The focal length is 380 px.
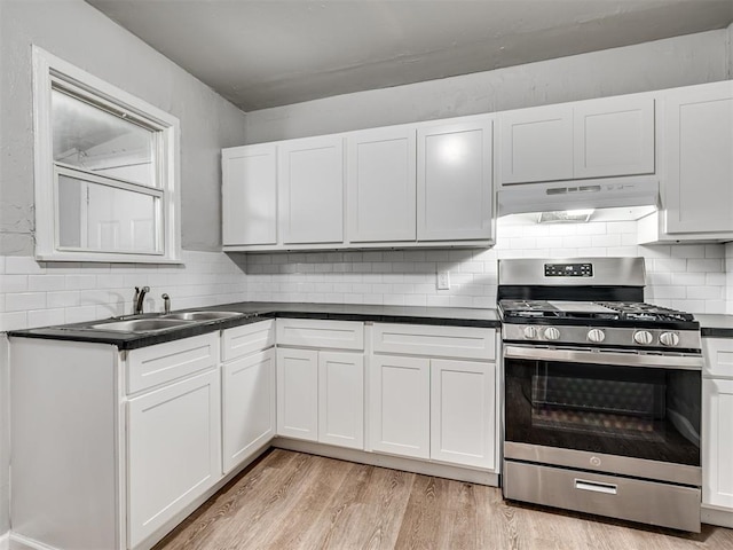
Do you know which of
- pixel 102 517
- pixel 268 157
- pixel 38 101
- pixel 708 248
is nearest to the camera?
pixel 102 517

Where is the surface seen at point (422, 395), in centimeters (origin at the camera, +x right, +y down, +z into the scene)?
(32, 70, 220)

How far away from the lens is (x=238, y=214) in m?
2.93

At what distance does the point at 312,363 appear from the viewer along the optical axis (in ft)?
7.92

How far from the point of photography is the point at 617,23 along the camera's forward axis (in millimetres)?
2178

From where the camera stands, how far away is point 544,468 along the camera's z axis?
1911mm

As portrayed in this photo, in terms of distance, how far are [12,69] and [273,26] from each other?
125cm

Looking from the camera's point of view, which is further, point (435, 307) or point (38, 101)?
point (435, 307)

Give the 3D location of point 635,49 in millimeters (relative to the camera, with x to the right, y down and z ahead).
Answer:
(1697, -1422, 2398)

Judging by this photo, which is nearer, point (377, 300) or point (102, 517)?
point (102, 517)

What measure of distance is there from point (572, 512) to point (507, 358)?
82cm

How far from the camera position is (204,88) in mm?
2799

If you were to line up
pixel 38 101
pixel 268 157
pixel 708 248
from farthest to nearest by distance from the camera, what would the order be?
pixel 268 157 > pixel 708 248 > pixel 38 101

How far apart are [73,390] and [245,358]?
32.8 inches

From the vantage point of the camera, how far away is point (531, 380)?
1925mm

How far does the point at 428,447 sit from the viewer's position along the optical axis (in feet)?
7.16

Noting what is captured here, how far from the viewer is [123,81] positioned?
2174mm

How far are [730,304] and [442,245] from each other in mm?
1659

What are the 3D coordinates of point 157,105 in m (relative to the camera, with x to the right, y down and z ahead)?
(-1.32, -1.07, 2.40)

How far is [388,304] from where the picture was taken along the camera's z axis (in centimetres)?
286

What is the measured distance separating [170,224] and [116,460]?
1526 millimetres

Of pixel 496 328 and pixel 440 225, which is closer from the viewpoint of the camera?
pixel 496 328

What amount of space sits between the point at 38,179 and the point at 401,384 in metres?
2.09
